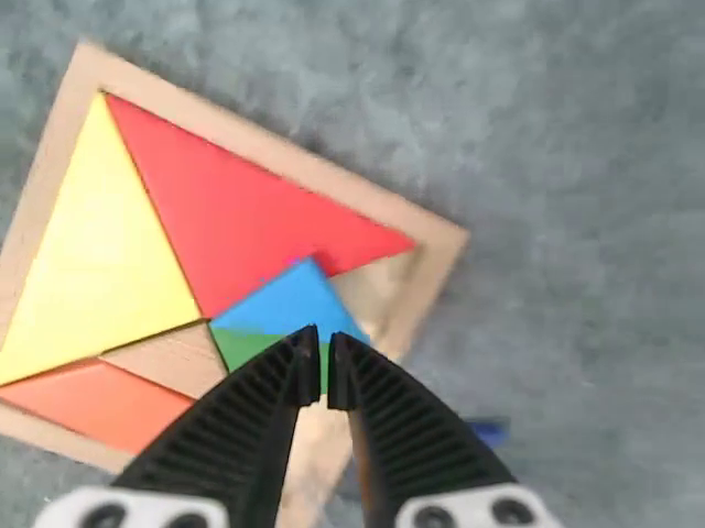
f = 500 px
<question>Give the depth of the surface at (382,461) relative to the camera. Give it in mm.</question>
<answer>The depth is 86 mm.</answer>
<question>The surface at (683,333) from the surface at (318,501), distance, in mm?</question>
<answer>Estimated: 143 mm.</answer>
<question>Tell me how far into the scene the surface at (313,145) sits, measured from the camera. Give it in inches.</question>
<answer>The surface at (313,145) sits about 6.1 in away.</answer>
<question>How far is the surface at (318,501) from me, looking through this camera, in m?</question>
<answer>0.179 m from the camera.</answer>
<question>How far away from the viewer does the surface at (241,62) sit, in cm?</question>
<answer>Depth: 14.8 cm.</answer>
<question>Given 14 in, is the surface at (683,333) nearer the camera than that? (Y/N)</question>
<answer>Y</answer>
